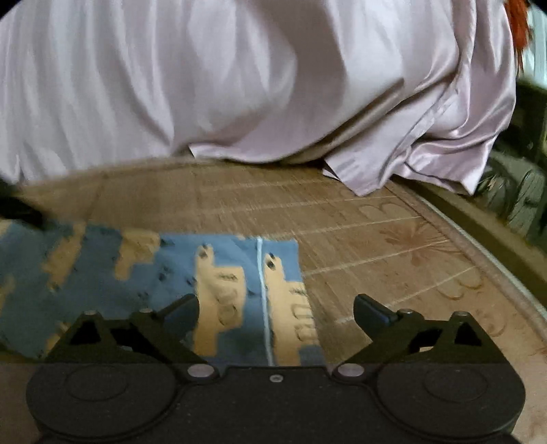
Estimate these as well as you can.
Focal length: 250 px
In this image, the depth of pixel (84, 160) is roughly 36.5 centimetres.
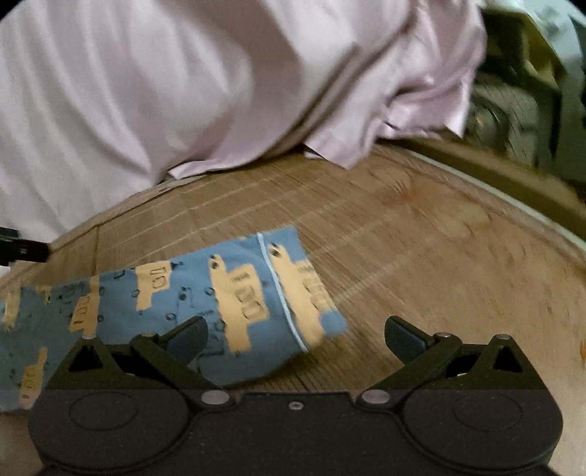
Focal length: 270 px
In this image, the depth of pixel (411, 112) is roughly 41.2 centimetres.
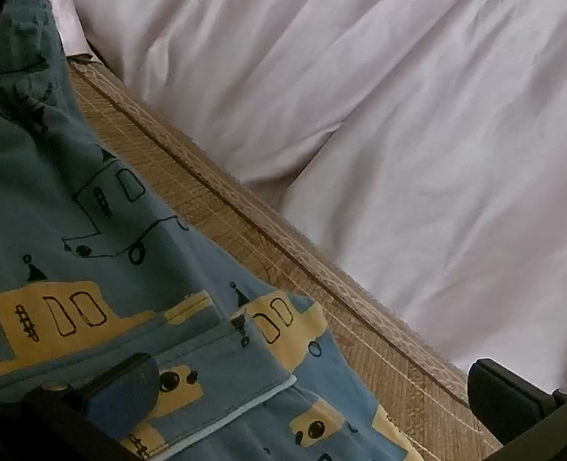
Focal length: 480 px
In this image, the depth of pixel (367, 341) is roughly 32.1 centimetres.
